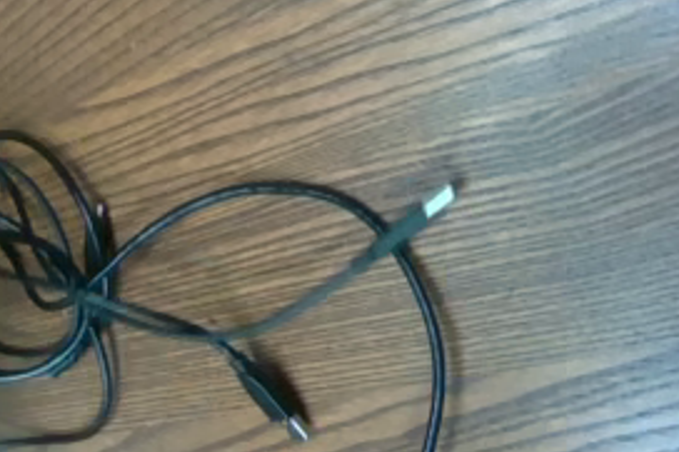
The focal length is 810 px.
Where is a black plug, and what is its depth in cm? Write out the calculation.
Location: (265, 385)
Endpoints: (236, 349), (309, 435)
Size in the image = √((309 - 236)² + (435 - 349)²) = 113 px
True size ≈ 5.0 cm
Depth = focal length · true size / size in the image = 810 · 5.0 / 113 = 35.8 cm
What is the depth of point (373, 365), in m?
0.342
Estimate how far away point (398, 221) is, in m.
0.319
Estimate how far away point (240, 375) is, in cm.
37.3
